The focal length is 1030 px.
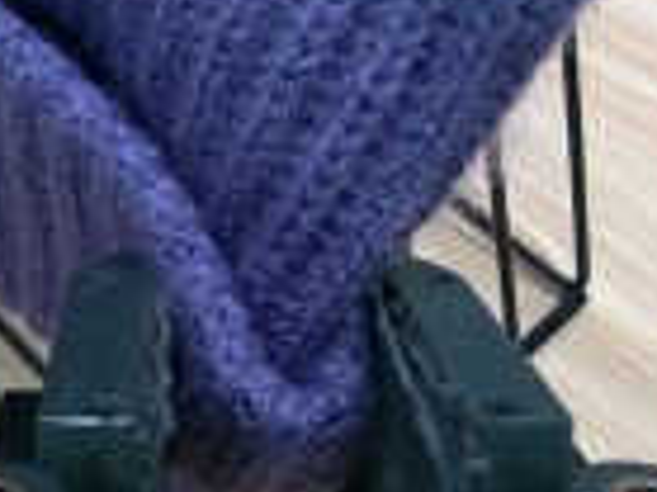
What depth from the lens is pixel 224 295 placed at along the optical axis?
83 millimetres

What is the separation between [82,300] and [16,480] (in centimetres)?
2.2

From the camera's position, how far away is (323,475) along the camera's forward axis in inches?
3.41

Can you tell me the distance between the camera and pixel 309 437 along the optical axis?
81mm

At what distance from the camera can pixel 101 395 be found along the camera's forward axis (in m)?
0.07

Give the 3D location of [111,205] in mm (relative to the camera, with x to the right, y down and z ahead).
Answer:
(-19, -4, 88)

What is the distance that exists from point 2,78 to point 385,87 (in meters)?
0.04

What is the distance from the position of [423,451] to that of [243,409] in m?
0.01

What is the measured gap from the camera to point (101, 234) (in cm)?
9.1

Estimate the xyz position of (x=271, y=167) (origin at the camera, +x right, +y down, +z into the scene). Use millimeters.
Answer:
(-5, -6, 81)

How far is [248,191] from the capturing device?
0.08 m

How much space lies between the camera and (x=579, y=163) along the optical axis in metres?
0.27

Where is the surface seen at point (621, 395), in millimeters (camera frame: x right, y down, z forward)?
(75, 39, 283)

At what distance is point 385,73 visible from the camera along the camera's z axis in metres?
0.08

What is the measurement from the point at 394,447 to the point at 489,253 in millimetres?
223

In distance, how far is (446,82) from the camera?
0.08m

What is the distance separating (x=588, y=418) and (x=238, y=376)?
21.2cm
